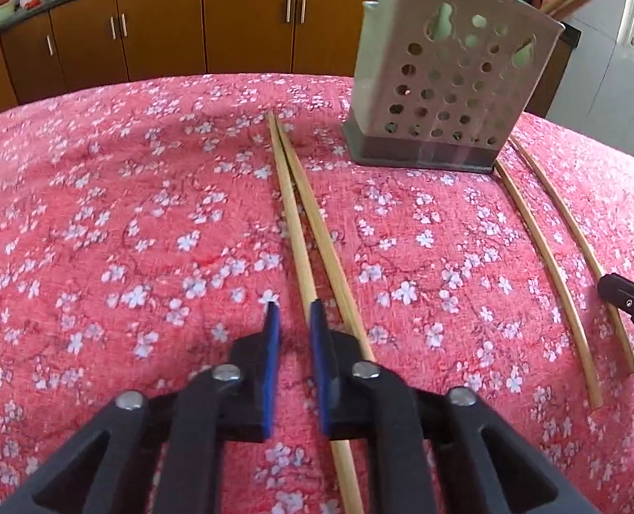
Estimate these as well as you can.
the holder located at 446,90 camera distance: 16.7 cm.
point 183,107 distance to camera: 23.2 cm.
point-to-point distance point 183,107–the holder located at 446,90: 21.0 cm.
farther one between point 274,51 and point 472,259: Point 274,51.
